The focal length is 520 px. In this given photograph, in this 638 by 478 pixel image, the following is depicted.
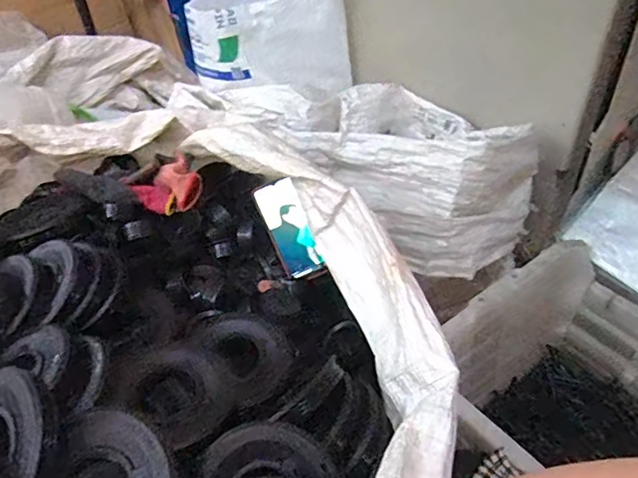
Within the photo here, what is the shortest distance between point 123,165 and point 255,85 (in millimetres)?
461

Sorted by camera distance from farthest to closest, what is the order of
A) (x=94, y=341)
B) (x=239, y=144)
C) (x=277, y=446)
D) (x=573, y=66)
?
(x=573, y=66)
(x=239, y=144)
(x=94, y=341)
(x=277, y=446)

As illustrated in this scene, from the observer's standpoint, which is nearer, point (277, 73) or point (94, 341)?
point (94, 341)

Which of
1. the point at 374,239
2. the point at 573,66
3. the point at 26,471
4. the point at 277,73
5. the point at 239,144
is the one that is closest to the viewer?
the point at 26,471

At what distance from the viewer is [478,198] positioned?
34.42 inches

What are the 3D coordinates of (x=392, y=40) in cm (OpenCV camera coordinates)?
(18.5, -50.3, 131.6)

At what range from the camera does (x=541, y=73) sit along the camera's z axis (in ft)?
3.460

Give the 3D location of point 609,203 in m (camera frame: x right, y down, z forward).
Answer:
(0.551, -0.069, 1.019)

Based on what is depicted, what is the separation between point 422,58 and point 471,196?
1.872ft

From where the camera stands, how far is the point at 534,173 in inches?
38.68

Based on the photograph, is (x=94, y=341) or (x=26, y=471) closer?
(x=26, y=471)

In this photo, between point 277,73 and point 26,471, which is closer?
point 26,471

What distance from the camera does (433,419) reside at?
0.466 metres

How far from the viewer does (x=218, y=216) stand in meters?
0.796

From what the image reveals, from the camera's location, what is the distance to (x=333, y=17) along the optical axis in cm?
126.5

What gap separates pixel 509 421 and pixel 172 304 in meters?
0.706

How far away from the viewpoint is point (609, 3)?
0.845 metres

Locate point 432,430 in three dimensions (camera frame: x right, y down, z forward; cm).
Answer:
(9.8, 16.6, 46.0)

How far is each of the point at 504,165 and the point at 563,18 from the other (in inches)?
12.49

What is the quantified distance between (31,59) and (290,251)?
1096 millimetres

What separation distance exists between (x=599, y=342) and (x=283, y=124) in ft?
2.622

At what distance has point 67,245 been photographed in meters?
0.638

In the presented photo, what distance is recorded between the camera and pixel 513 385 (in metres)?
1.039
